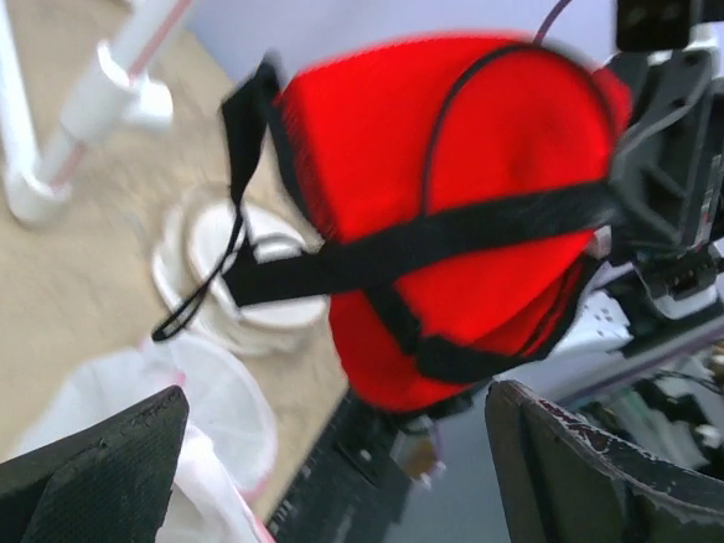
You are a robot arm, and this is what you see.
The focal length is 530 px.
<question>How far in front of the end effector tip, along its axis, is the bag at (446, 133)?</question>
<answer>0.102 meters</answer>
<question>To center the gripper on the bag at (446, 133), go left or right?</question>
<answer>right</answer>
